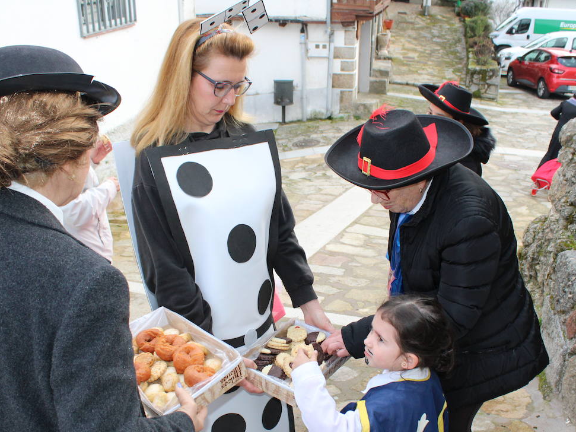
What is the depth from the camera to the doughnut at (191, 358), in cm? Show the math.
Edge pixels: (172, 363), (205, 349)
Real size parallel to the image plane ≈ 12.8 cm
Apparent size = √((205 − 172)² + (363 − 349)²) = 36 px
Focal length ≈ 590 px
Depth = focal length × real size ÷ apparent size = 590 × 12.8 ÷ 36 = 209.8 cm
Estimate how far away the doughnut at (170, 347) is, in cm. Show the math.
Edge pixels: (155, 340), (187, 340)
Real size parallel to the image plane ≈ 11.9 cm
Apparent size = 187 − 155 = 32 px
Depth = focal length × real size ÷ apparent size = 590 × 11.9 ÷ 32 = 219.4 cm
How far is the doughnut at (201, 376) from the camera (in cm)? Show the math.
Edge pixels: (185, 384), (215, 369)
Real size parallel to the image plane ≈ 11.5 cm
Apparent size = √((215 − 185)² + (384 − 369)²) = 34 px
Depth = focal length × real size ÷ apparent size = 590 × 11.5 ÷ 34 = 199.6 cm
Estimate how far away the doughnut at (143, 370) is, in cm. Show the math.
Edge pixels: (143, 353), (138, 384)
Real size parallel to the image plane ≈ 11.3 cm
Apparent size = √((143 − 138)² + (384 − 353)²) = 31 px
Depth = focal length × real size ÷ apparent size = 590 × 11.3 ÷ 31 = 215.1 cm
